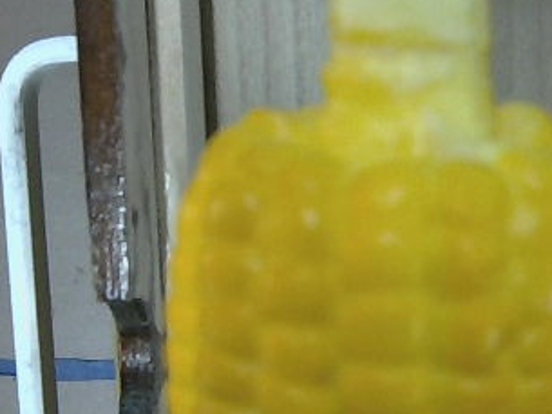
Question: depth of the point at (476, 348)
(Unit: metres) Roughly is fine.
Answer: Depth: 0.09 m.

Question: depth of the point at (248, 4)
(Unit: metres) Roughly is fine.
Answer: 0.25 m.

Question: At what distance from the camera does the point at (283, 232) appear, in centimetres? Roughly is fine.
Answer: The point at (283, 232) sits about 9 cm away.

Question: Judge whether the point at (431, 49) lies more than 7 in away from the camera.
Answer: Nope

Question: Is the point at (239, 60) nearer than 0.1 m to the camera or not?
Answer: Nope

